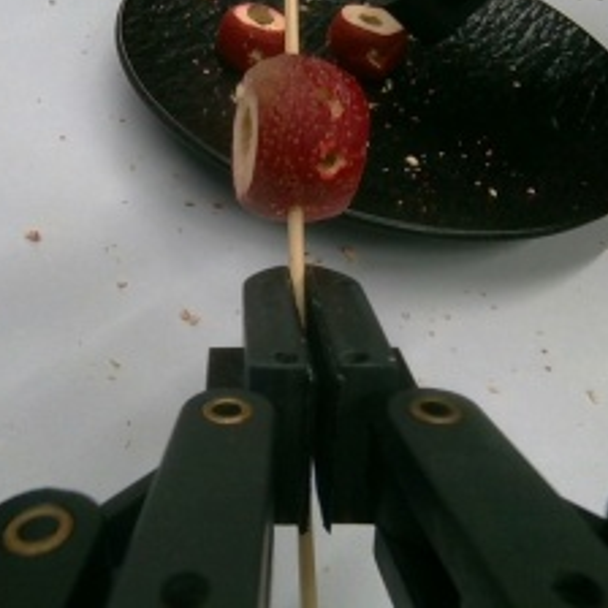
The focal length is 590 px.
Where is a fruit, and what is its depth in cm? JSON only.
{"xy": [302, 101], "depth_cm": 8.3}
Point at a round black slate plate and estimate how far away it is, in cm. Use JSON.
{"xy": [508, 150], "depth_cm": 21.9}
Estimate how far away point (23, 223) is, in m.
0.18
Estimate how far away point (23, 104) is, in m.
0.22
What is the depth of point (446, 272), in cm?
19.0
